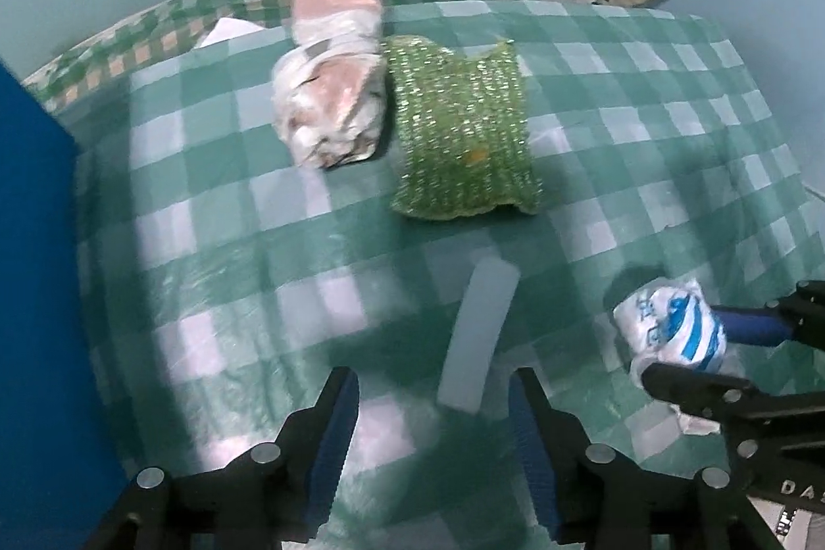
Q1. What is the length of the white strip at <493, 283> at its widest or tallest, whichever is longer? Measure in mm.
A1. Approximately 70 millimeters.

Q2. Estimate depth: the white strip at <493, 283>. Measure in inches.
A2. Approximately 7.1 inches.

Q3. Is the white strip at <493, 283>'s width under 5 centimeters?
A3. Yes.

